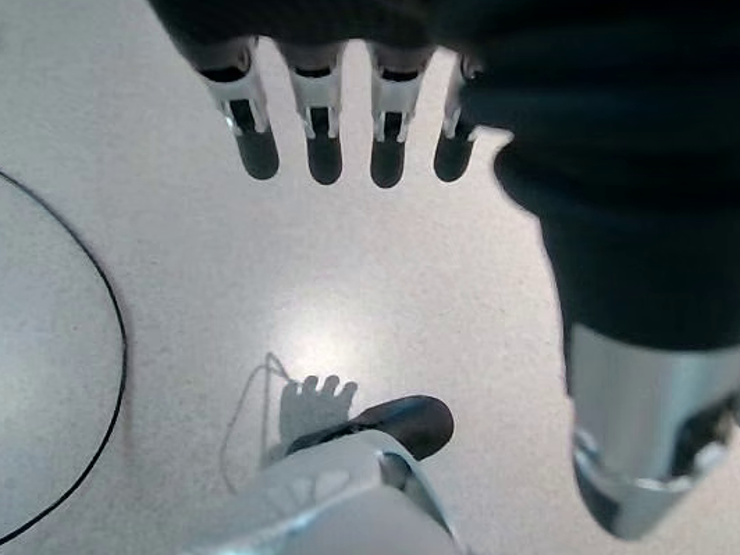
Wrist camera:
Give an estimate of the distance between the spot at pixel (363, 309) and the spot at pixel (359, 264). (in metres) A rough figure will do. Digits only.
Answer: 0.06
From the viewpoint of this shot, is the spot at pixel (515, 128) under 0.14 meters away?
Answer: Yes
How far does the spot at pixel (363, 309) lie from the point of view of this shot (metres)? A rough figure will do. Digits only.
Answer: 0.55
